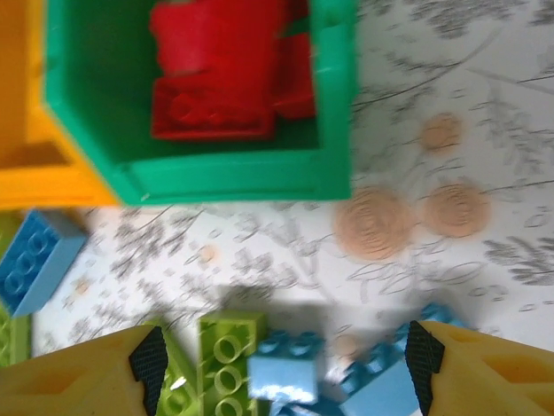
Measured point to point, the loose legos near x=229, y=367 and the point at x=206, y=320 are 2.7 centimeters apart.
The segment joining the point at x=215, y=249 and the point at x=241, y=291 has a length of 2.9 centimeters.
The photo places the point at x=171, y=388 at a depth of 19.9 centimeters.
The z-distance from the camera to the loose legos near x=229, y=367 is 17.9 centimeters.
The range from the camera to the point at x=206, y=320 is 18.1 centimeters.
Between the point at x=63, y=19 and the point at x=241, y=291, the greater distance from the camera belongs to the point at x=241, y=291.
